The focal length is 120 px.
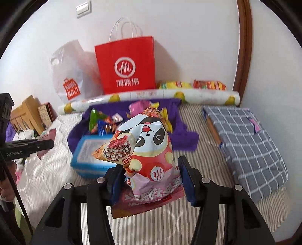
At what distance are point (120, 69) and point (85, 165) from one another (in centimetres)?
36.6

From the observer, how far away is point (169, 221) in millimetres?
158

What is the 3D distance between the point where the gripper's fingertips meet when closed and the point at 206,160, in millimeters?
182

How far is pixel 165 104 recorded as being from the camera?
16.24 inches

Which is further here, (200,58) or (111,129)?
(200,58)

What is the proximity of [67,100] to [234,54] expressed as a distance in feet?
2.872

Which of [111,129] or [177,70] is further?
[177,70]

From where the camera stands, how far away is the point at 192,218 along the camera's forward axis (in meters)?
0.155

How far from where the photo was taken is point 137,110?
331 mm

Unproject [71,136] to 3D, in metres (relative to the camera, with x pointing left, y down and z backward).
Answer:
(0.244, 0.025, -0.286)

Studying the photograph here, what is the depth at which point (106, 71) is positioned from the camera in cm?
40.1

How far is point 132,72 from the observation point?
40.8 centimetres

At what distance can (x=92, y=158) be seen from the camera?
201 millimetres

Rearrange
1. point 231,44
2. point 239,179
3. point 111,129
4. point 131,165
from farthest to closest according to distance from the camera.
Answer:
point 231,44
point 111,129
point 239,179
point 131,165

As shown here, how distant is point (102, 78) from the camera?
1.386 feet

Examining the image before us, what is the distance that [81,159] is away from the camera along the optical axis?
20.0 centimetres

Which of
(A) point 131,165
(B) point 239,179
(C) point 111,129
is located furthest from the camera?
(C) point 111,129

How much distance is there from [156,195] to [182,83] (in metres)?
0.503

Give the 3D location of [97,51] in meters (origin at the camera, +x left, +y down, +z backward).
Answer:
(0.215, -0.296, -0.341)

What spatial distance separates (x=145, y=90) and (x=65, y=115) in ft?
1.352

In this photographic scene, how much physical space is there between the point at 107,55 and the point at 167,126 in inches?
13.82

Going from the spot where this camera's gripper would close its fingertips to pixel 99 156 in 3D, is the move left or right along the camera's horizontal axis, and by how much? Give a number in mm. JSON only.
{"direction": "left", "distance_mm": 46}

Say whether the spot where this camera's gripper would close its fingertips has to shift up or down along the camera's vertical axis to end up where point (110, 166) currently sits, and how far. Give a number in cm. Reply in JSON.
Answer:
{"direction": "down", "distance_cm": 3.2}

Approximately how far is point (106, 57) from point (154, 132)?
427 mm

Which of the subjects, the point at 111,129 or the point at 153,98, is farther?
the point at 153,98

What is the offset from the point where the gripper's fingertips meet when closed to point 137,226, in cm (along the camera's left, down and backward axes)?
(2.9, 13.9, -2.2)

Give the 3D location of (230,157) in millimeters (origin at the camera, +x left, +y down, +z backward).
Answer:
(-177, 67, -219)
